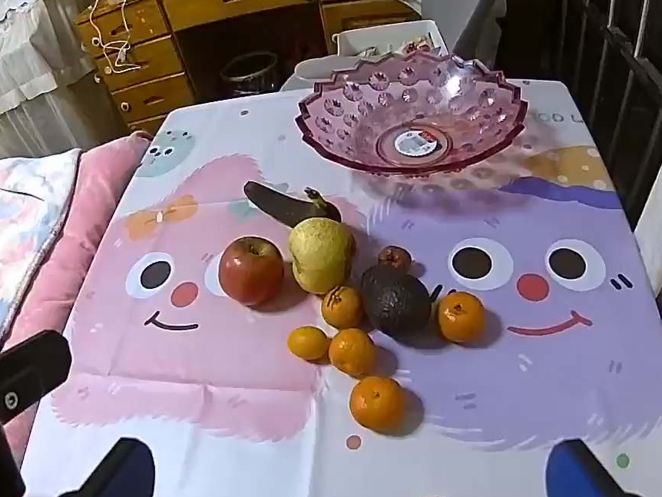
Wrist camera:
[request] Name the side of the small dark reddish fruit at pixel (393, 259) where the dark overripe banana is, right or left.
[reply] left
[request] To line the dark overripe banana up vertically with the small dark reddish fruit at pixel (393, 259) in the picture, must the dark overripe banana slide to the right?
[reply] yes
